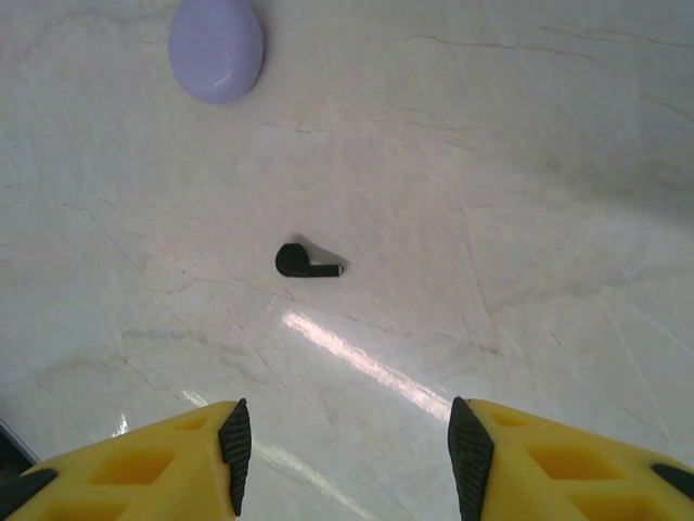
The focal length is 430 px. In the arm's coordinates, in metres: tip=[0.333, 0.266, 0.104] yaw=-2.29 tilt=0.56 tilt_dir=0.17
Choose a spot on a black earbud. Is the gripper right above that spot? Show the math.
Black earbud: at (293, 263)
Going straight down, the gripper lands at: (447, 321)
Error right in the picture ≈ -0.069 m
Error up in the picture ≈ 0.023 m
Picture right, in the arm's axes = (cos(yaw), sin(yaw)) = (cos(-2.29), sin(-2.29)) = (-0.659, -0.752)
Picture up, in the arm's axes = (-sin(yaw), cos(yaw)) = (0.752, -0.659)
Move = error right × picture right + error up × picture up = -0.069 × (-0.659, -0.752) + 0.023 × (0.752, -0.659) = (0.063, 0.037) m
New position = tip + move = (0.333, 0.266) + (0.063, 0.037) = (0.396, 0.303) m
Distance to move = √(0.063² + 0.037²) = 0.073 m
Lined up (within 0.02 m)? 0.073 ≥ 0.02, so no
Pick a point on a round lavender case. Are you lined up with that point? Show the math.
Round lavender case: at (215, 37)
Going straight down, the gripper lands at: (447, 321)
Error right in the picture ≈ -0.097 m
Error up in the picture ≈ 0.123 m
Picture right, in the arm's axes = (cos(yaw), sin(yaw)) = (cos(-2.29), sin(-2.29)) = (-0.659, -0.752)
Picture up, in the arm's axes = (-sin(yaw), cos(yaw)) = (0.752, -0.659)
Move = error right × picture right + error up × picture up = -0.097 × (-0.659, -0.752) + 0.123 × (0.752, -0.659) = (0.156, -0.008) m
New position = tip + move = (0.333, 0.266) + (0.156, -0.008) = (0.489, 0.258) m
Distance to move = √(0.156² + (-0.008)²) = 0.156 m
Lined up (within 0.02 m)? 0.156 ≥ 0.02, so no
